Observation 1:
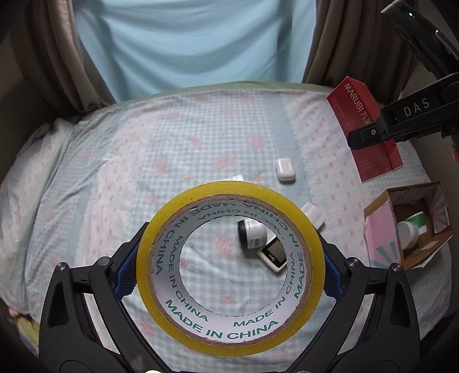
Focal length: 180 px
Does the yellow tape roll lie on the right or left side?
right
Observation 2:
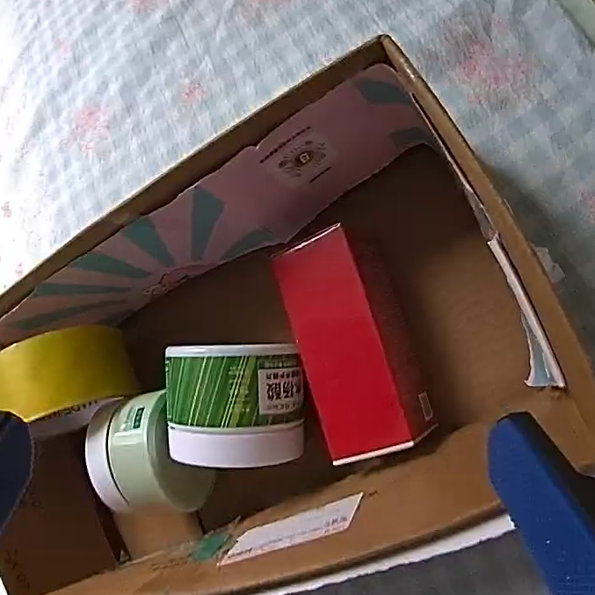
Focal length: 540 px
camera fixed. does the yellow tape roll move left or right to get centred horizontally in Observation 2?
right
